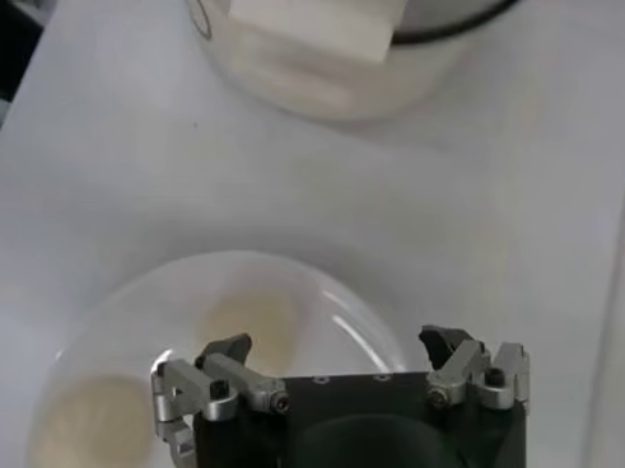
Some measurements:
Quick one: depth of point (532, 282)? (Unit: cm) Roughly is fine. 41 cm
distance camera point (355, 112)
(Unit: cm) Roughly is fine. 37 cm
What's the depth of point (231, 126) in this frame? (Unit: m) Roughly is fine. 0.39 m
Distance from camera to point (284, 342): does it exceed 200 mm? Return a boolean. True
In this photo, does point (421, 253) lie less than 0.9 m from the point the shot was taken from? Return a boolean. True
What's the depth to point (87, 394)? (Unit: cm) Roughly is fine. 33 cm
